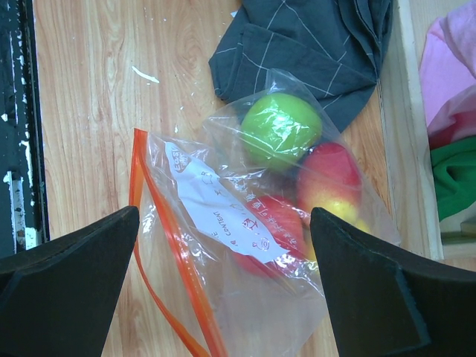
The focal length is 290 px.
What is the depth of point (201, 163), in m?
0.25
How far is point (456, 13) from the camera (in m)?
0.20
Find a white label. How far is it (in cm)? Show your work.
Position in the image: (216, 211)
Edges: (168, 159), (264, 263)
Span in pixels = sqrt((264 - 168)^2 + (263 - 159)^2) = 142 px
Actual span: about 11.8 cm
Distance = focal length * actual span / span in pixels = 290 * 11.8 / 142 = 24.1 cm
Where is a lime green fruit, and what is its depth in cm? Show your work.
Position in the image: (281, 126)
Edges: (251, 159), (304, 101)
Span in pixels = sqrt((304 - 251)^2 + (159 - 101)^2) = 79 px
Actual span: about 7.6 cm
Distance = focal length * actual span / span in pixels = 290 * 7.6 / 79 = 27.9 cm
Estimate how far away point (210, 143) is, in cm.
27.1
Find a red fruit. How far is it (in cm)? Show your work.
Position in the image: (329, 181)
Edges: (297, 183), (361, 182)
Span in pixels = sqrt((361 - 297)^2 + (183 - 182)^2) = 64 px
Actual span: about 5.5 cm
Distance = focal length * actual span / span in pixels = 290 * 5.5 / 64 = 24.9 cm
